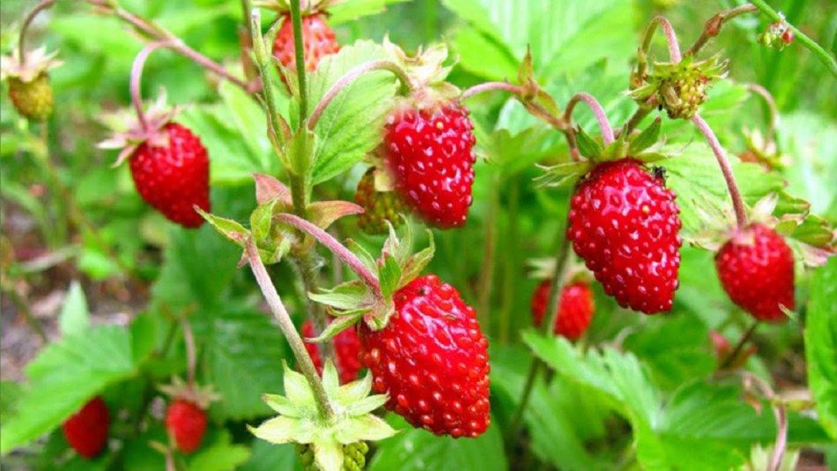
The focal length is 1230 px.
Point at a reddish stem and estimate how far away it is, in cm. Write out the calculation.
Position in the image: (723, 169)
Edge pixels: (699, 115), (746, 224)
Apparent size = √((746 − 699)² + (224 − 115)²) = 119 px
Real size ≈ 1.3 cm
Depth = focal length × real size / apparent size = 1230 × 1.3 / 119 = 13.4 cm
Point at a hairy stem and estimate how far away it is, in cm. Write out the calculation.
Position in the image: (288, 329)
Edge pixels: (248, 241), (330, 417)
Apparent size = √((330 − 248)² + (417 − 241)²) = 194 px
Real size ≈ 1.9 cm
Depth = focal length × real size / apparent size = 1230 × 1.9 / 194 = 12.0 cm
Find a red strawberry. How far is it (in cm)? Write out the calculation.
Position in the image: (431, 360)
Edge pixels: (404, 287), (459, 436)
Apparent size = √((459 − 404)² + (436 − 287)²) = 159 px
Real size ≈ 1.6 cm
Depth = focal length × real size / apparent size = 1230 × 1.6 / 159 = 12.4 cm
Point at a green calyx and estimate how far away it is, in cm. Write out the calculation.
Position in the image: (609, 153)
Edge pixels: (537, 179), (658, 137)
Apparent size = √((658 − 537)² + (179 − 137)²) = 128 px
Real size ≈ 1.4 cm
Depth = focal length × real size / apparent size = 1230 × 1.4 / 128 = 13.5 cm
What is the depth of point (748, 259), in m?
0.145
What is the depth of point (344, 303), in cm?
12.7
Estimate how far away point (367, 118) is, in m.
0.135
